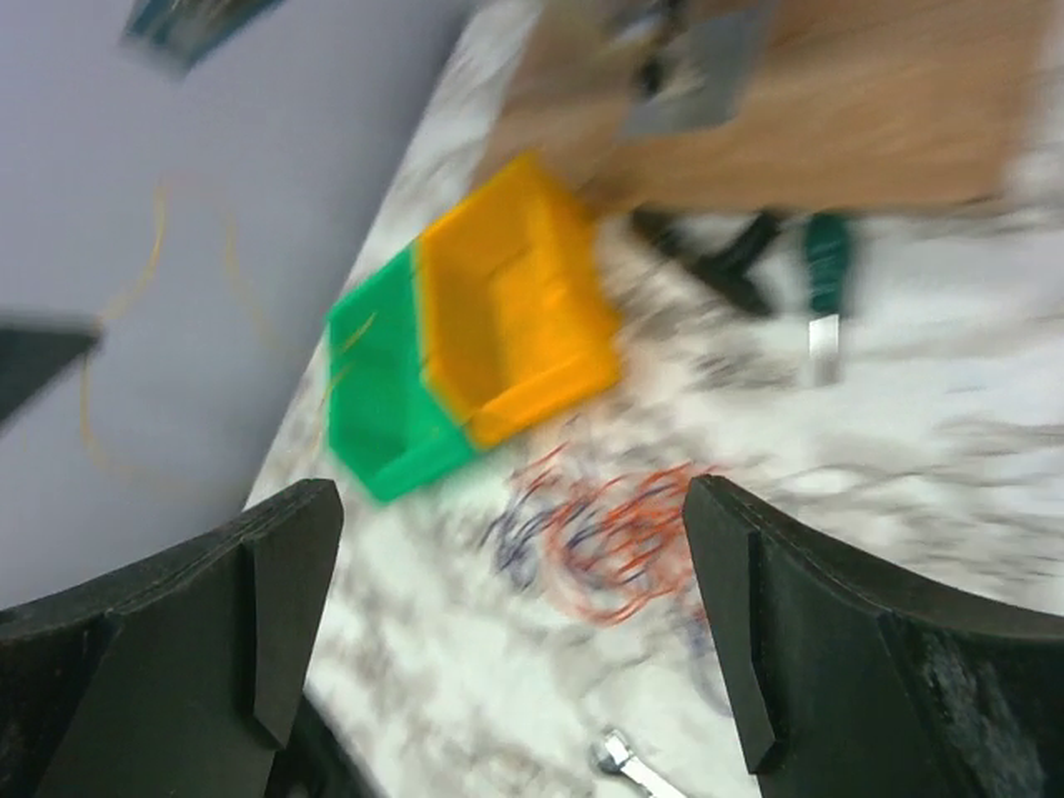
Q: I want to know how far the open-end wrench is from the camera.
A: 37.1 centimetres
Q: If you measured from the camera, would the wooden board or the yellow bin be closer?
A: the wooden board
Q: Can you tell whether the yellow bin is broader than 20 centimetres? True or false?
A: false
